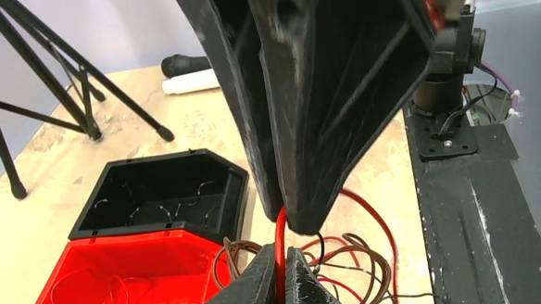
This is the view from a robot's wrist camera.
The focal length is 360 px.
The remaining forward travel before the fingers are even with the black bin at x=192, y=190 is 25.2 cm.
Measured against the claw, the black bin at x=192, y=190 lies left.
